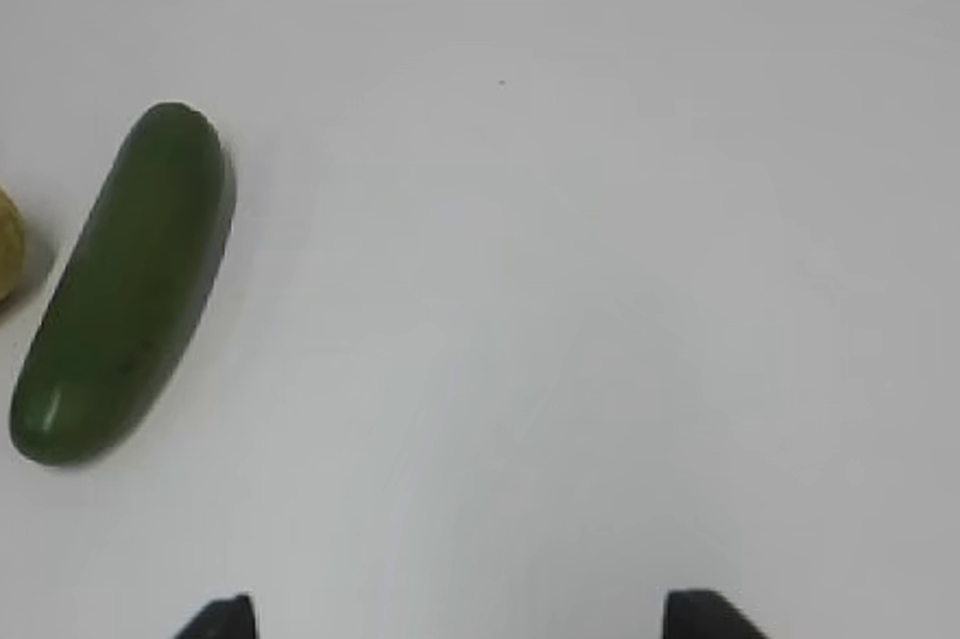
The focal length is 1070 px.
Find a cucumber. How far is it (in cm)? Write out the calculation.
Position in the image: (121, 319)
Edges: (69, 265), (196, 321)
Apparent size = √((196 - 69)² + (321 - 265)²) = 139 px
Actual size ≈ 5.1 cm
Distance = focal length · actual size / apparent size = 1070 · 5.1 / 139 = 39.3 cm
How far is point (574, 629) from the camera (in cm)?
36.3
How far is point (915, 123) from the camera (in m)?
0.50
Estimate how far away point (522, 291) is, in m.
0.45
